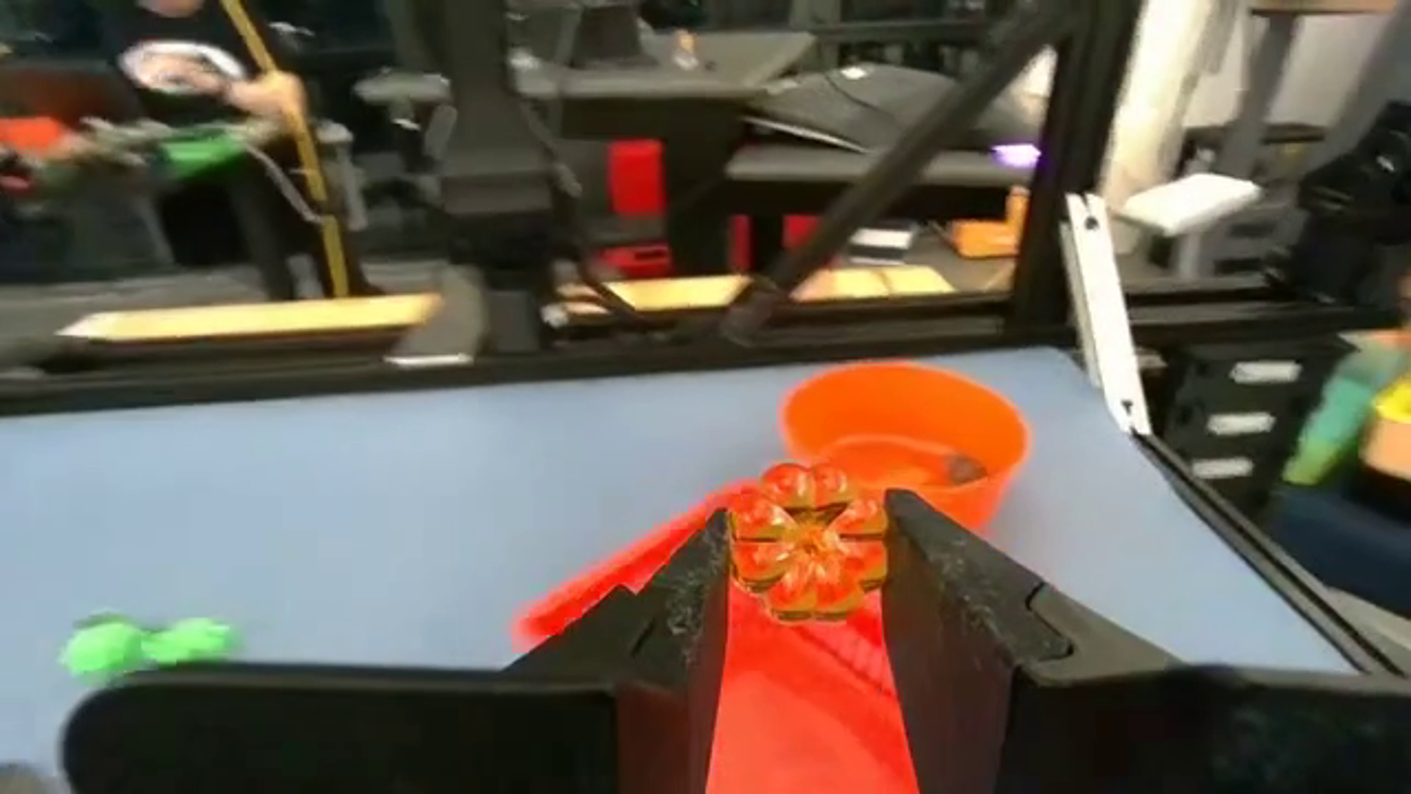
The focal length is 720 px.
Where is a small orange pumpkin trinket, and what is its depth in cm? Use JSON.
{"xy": [805, 541], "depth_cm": 10.5}
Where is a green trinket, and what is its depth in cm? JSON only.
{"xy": [153, 647], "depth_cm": 28.8}
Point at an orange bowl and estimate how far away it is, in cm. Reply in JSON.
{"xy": [905, 442], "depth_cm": 40.4}
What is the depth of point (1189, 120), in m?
2.698
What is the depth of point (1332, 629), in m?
0.286
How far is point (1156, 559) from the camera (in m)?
0.326
